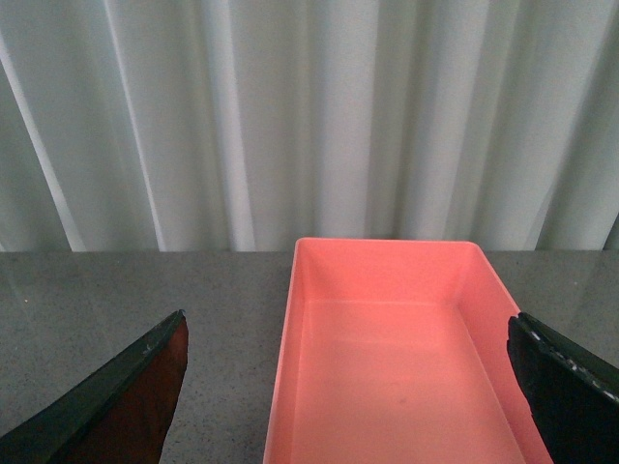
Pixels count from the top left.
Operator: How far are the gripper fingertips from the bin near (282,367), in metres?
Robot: 0.253 m
